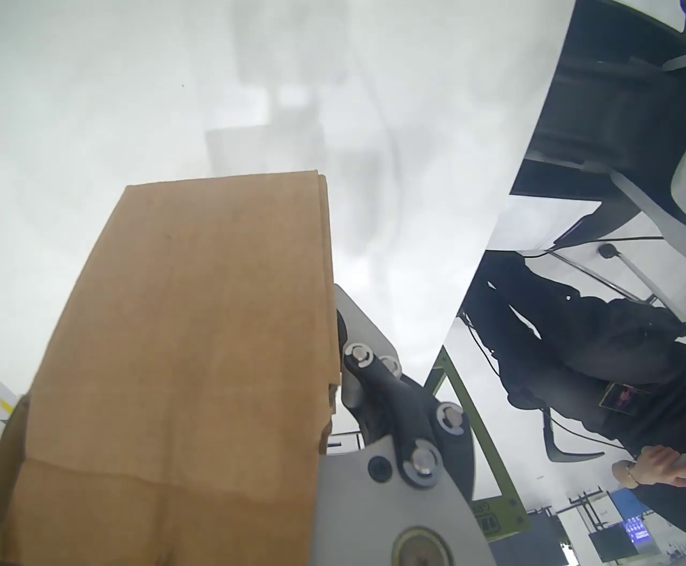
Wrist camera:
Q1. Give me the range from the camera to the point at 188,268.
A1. about 7.3 centimetres

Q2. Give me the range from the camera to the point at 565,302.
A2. about 59.5 centimetres

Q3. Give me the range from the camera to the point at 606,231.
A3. about 52.0 centimetres

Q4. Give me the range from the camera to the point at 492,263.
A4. about 77.4 centimetres

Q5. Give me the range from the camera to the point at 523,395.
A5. about 69.4 centimetres

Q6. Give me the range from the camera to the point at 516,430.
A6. about 215.5 centimetres

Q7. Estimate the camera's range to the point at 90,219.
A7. about 19.2 centimetres

